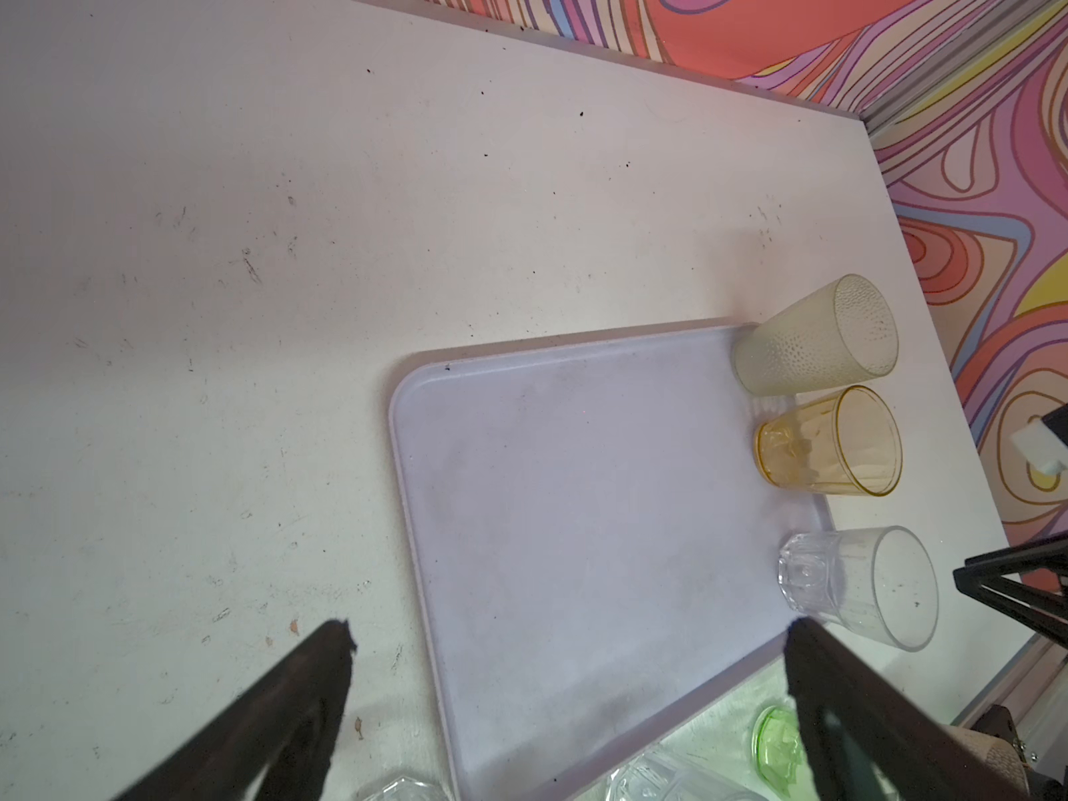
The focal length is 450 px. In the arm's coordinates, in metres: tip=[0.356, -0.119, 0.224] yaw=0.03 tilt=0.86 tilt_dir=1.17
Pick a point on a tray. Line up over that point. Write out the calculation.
Tray: pixel (597, 518)
Where the gripper would land: (414, 580)
Error right in the image: about 0.129 m
Error up in the image: about 0.035 m
Image right, in the arm's axes = (cos(yaw), sin(yaw)) = (cos(0.03), sin(0.03)) = (1.000, 0.030)
Image up, in the arm's axes = (-sin(yaw), cos(yaw)) = (-0.030, 1.000)
Move = error right * image right + error up * image up = 0.129 * (1.000, 0.030) + 0.035 * (-0.030, 1.000) = (0.128, 0.039) m
Target = tip + move = (0.356, -0.119) + (0.128, 0.039) = (0.484, -0.080) m
Distance to move = sqrt(0.128^2 + 0.039^2) = 0.134 m
Lined up to begin with (within 0.02 m)? 0.134 >= 0.02, so no
